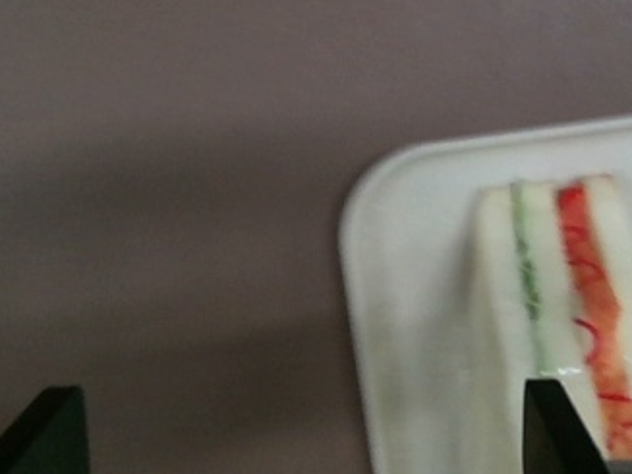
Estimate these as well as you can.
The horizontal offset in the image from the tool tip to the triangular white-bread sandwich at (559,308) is six centimetres to the right.
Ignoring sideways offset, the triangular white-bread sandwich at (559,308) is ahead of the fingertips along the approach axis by nine centimetres.
